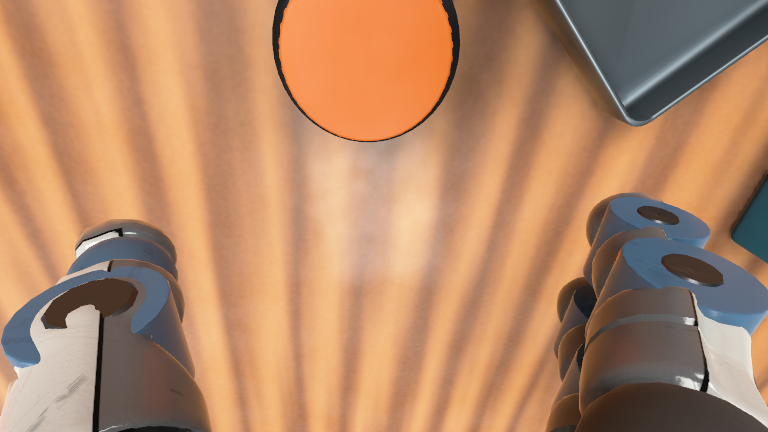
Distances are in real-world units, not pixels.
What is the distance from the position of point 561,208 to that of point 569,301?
13.6 centimetres

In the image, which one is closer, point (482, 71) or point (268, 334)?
point (482, 71)

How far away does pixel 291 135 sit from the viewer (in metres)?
0.207

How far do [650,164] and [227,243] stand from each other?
0.889ft

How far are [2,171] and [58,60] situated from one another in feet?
0.276

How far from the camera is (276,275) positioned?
0.257 meters

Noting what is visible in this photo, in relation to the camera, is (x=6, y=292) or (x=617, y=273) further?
(x=6, y=292)

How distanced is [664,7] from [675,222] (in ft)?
0.498

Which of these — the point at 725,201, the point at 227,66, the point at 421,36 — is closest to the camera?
the point at 421,36

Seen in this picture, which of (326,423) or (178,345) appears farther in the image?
(326,423)

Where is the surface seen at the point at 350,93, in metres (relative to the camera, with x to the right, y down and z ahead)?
(-0.012, -0.045, 0.133)

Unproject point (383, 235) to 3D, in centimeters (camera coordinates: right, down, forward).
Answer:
(0.0, 1.3, 24.2)

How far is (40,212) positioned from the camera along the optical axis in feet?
0.748

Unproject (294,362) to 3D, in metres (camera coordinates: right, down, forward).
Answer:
(-0.074, 0.121, 0.302)

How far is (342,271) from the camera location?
0.840 ft

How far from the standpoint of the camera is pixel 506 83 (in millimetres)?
196

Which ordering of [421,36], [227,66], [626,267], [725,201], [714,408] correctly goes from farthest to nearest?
[725,201], [227,66], [421,36], [626,267], [714,408]

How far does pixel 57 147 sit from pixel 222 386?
22.0 centimetres

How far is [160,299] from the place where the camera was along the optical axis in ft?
0.240

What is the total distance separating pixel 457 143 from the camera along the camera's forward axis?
212 millimetres

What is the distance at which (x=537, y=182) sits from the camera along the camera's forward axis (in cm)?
22.5

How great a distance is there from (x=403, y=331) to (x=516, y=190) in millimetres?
139

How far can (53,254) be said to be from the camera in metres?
0.244
